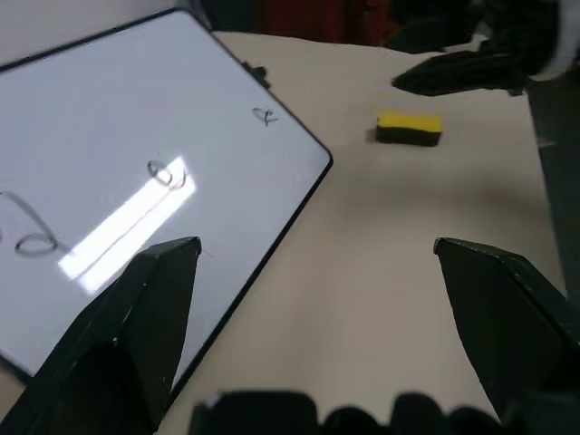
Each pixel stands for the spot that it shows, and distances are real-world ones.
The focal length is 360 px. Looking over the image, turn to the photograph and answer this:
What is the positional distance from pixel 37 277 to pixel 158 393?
0.18 meters

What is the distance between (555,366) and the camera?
59 millimetres

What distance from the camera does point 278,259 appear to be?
0.31m

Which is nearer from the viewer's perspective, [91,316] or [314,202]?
[91,316]

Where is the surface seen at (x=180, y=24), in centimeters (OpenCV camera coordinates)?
(-9.7, -17.2, 31.2)

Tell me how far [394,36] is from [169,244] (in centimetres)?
27.9

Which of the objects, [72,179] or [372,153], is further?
[372,153]

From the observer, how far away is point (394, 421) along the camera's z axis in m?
0.05

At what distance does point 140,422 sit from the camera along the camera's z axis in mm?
67

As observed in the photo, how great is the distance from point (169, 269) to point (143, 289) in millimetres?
12

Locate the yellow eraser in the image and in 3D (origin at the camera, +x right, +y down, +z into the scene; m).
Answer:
(408,126), at (0.132, -0.104, 0.399)

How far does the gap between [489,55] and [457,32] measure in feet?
0.11

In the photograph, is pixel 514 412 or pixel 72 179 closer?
pixel 514 412

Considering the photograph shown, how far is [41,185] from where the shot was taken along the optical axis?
0.22 metres

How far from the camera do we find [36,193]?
0.21 metres

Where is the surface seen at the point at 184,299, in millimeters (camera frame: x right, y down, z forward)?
(-27, 20, 89)

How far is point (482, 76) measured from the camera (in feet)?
0.85

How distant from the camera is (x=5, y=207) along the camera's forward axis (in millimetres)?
203
